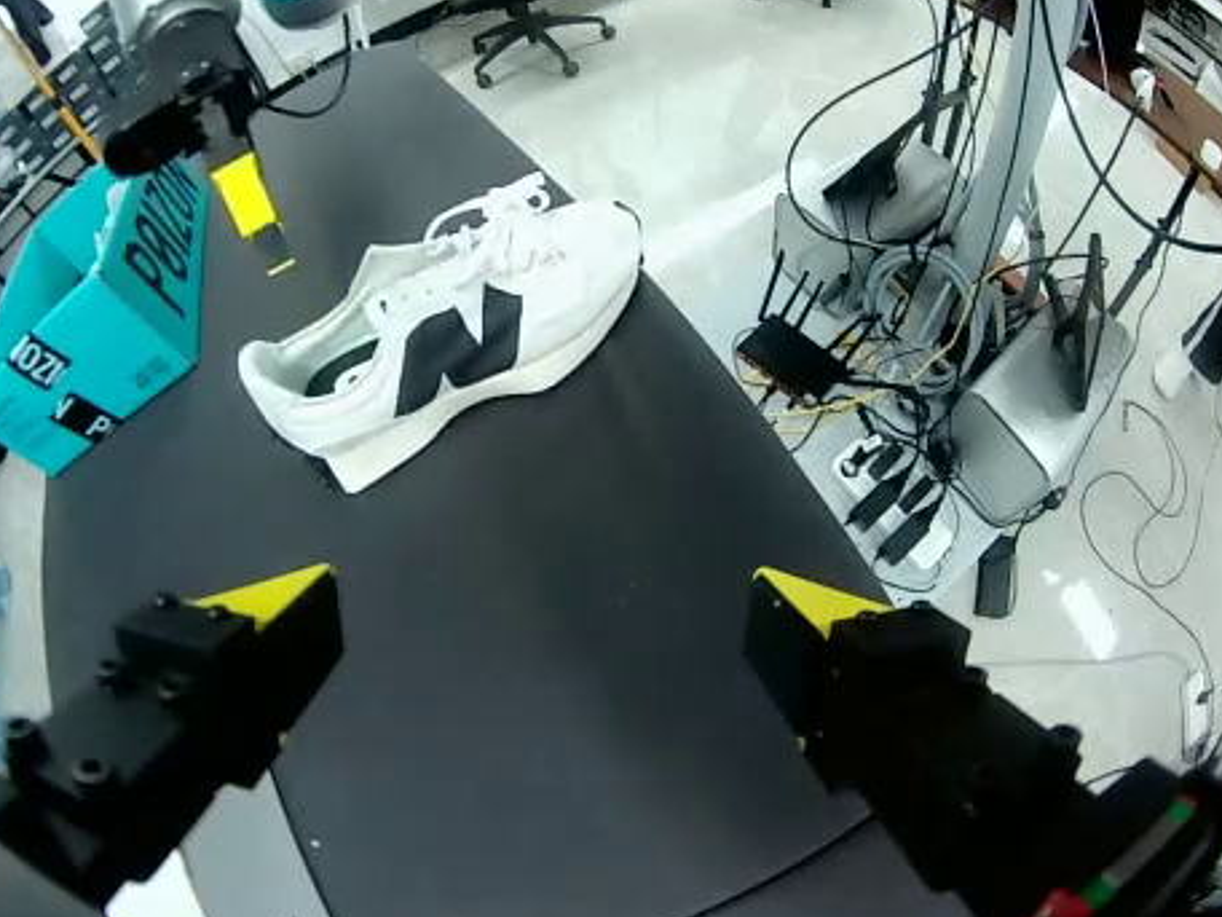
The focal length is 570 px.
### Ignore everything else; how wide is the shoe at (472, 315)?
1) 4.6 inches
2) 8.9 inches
1

